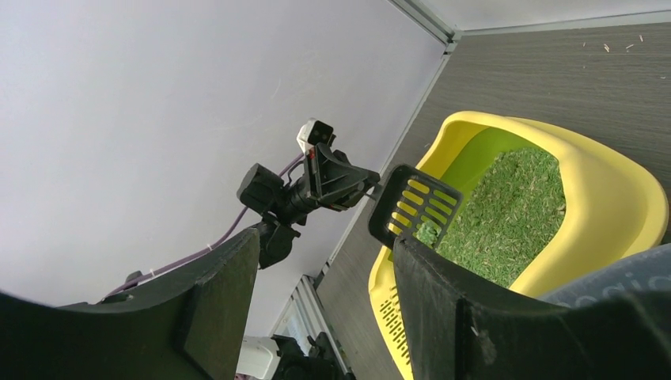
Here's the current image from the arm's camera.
Hey, is the shallow yellow plastic litter box at 616,218 within 20 in of your fingertips right now? Write 1 for yes and 0 for no.
Answer: 1
